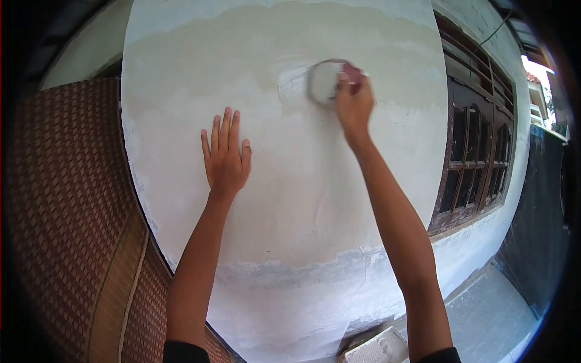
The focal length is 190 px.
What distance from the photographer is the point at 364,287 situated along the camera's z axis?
1.978 ft

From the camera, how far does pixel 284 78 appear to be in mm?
328

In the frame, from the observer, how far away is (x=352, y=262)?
0.537 metres

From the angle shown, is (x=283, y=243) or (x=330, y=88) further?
(x=283, y=243)

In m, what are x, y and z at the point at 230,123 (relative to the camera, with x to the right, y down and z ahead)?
(-0.116, -0.123, 0.338)

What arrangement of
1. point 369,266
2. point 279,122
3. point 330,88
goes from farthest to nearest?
1. point 369,266
2. point 279,122
3. point 330,88

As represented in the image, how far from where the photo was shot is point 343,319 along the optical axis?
70.9cm

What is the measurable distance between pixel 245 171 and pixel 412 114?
440 mm

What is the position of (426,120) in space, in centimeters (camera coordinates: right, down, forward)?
(37.5, -18.1, 38.7)

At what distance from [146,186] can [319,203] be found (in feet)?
1.474

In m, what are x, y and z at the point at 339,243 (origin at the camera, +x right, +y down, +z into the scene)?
(0.140, 0.161, 0.497)

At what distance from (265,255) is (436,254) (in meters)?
0.789

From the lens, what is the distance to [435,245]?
60.3 cm

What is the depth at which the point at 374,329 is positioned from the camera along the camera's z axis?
35.71 inches

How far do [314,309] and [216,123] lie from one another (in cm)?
73.5

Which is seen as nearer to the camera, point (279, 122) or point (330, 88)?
point (330, 88)

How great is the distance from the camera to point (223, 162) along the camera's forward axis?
0.349 meters

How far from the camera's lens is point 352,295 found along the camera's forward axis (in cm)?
62.0

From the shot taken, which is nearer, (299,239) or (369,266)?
(299,239)

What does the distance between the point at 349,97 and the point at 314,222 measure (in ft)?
1.004

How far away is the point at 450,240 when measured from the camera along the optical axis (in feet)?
1.935

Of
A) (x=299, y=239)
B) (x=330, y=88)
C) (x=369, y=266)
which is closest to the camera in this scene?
(x=330, y=88)

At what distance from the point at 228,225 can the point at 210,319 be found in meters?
0.559
